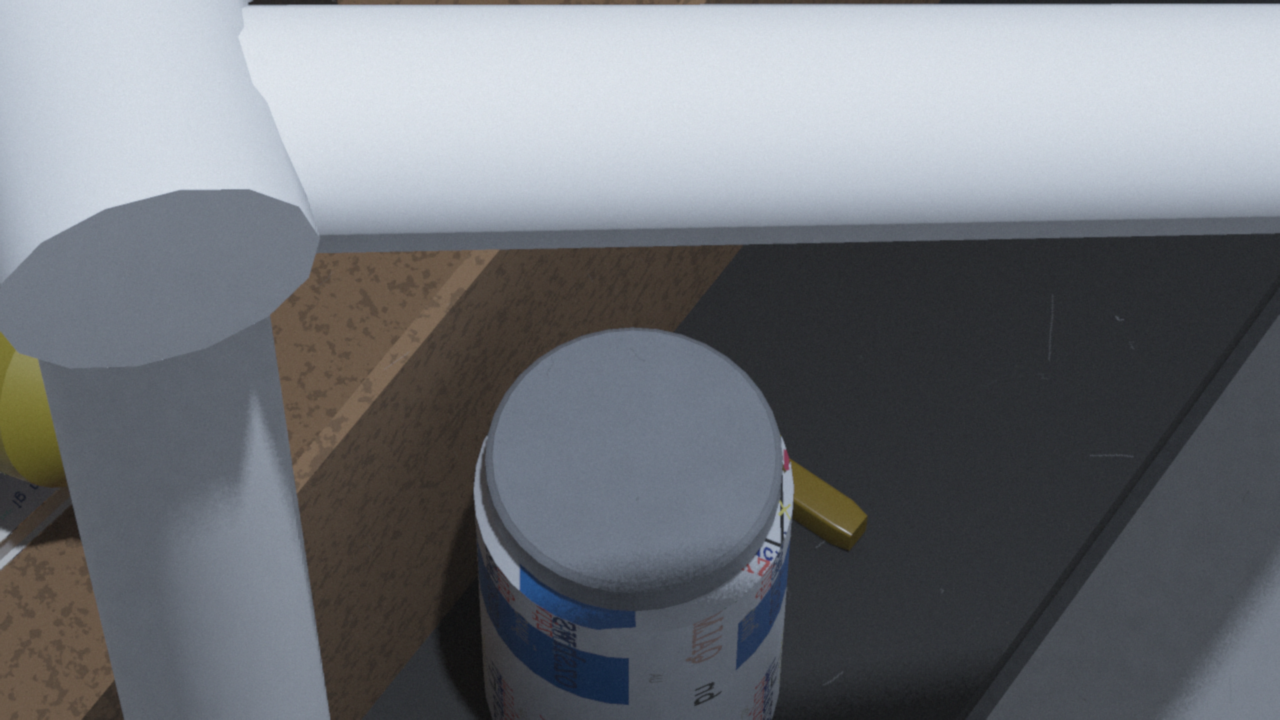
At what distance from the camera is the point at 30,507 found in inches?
56.26

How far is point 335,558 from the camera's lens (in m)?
1.318

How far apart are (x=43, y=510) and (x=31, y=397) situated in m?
0.087

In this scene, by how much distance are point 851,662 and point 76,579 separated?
22.7cm

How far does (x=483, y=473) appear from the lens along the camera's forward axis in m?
1.315

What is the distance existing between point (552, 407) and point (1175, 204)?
1.214 ft

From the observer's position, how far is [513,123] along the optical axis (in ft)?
2.953

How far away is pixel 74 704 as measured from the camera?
4.649 ft

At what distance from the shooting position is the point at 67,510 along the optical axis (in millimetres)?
1446

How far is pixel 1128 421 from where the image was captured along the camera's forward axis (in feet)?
4.807

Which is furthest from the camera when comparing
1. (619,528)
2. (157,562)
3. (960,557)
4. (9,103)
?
(960,557)

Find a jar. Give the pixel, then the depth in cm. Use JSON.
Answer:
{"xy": [633, 536], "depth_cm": 128.7}

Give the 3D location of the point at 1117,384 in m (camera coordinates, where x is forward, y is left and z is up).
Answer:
(1.471, -0.142, -0.007)

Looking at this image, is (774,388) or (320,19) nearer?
(320,19)

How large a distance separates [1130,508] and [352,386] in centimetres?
23.4

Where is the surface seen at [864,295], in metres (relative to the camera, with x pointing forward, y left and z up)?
(1.485, -0.068, 0.019)

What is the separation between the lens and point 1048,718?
223.0 cm

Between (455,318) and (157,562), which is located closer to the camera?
(157,562)
